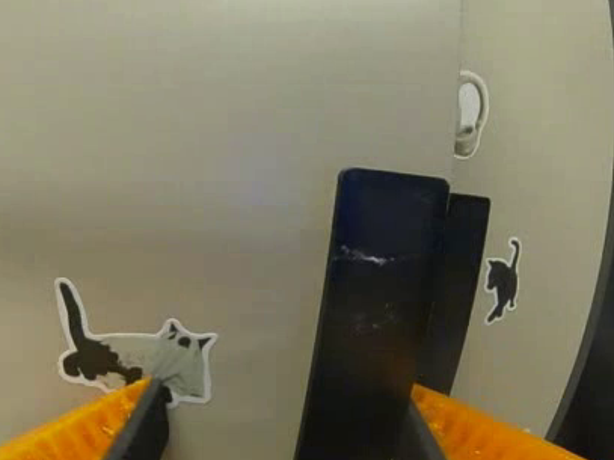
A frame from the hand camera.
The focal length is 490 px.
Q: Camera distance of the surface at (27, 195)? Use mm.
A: It's 111 mm away.
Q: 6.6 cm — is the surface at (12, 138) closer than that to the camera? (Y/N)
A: N
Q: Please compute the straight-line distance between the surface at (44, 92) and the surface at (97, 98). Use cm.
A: Estimated: 1.5 cm.
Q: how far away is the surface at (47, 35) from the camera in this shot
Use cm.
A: Close to 10.5 cm.
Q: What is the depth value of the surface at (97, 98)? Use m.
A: Roughly 0.113 m from the viewpoint.
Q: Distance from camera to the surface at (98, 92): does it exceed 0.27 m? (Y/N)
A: N
